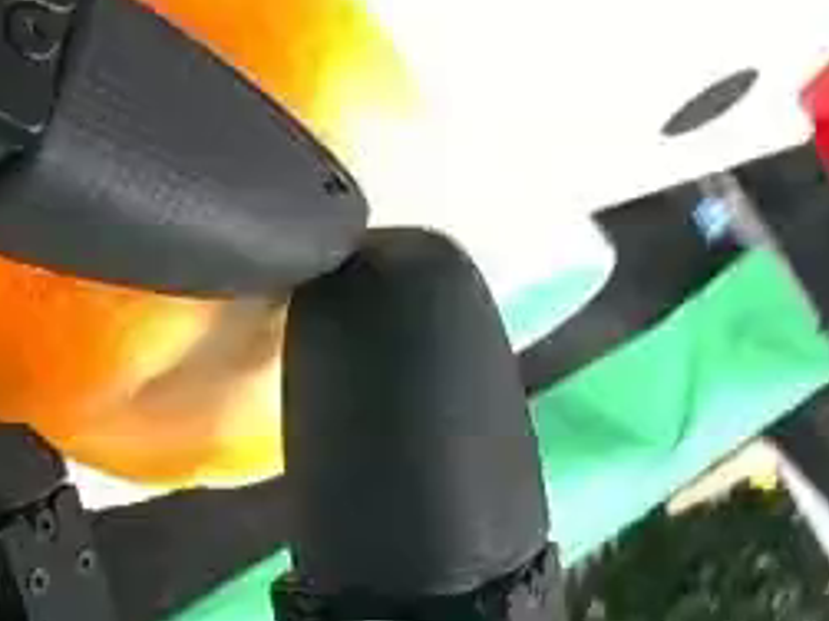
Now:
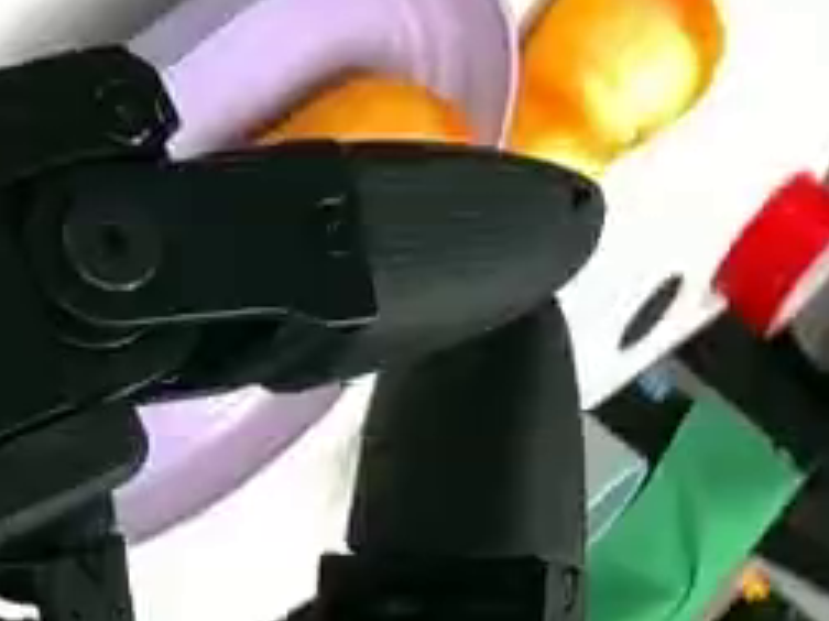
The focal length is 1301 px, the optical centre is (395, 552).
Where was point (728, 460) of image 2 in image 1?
[761, 323]
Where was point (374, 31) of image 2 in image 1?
out of view
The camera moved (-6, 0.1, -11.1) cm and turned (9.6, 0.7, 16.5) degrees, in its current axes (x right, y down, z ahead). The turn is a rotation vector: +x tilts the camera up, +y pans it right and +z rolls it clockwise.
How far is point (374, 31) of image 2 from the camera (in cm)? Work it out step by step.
Match in image 1: out of view, so can't triangulate
Depth ~ 33.9 cm
